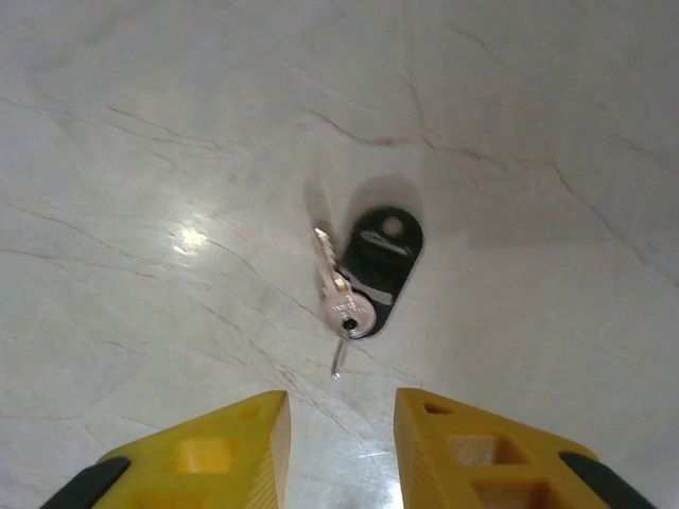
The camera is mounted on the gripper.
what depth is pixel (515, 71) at 4.0 inches.
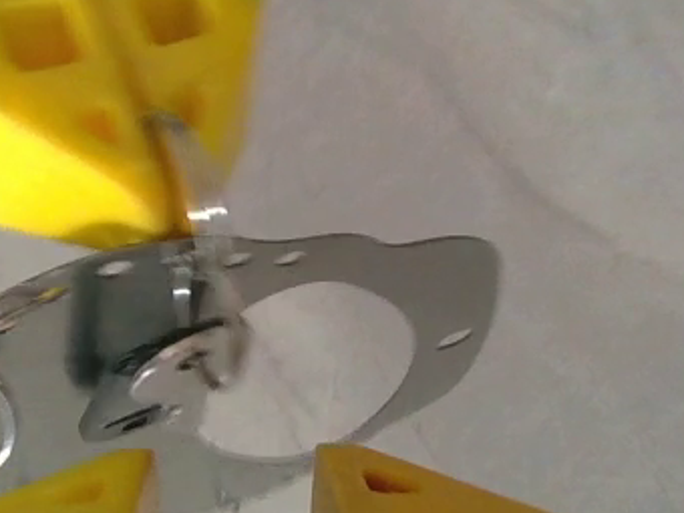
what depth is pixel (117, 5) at 4.0 inches.
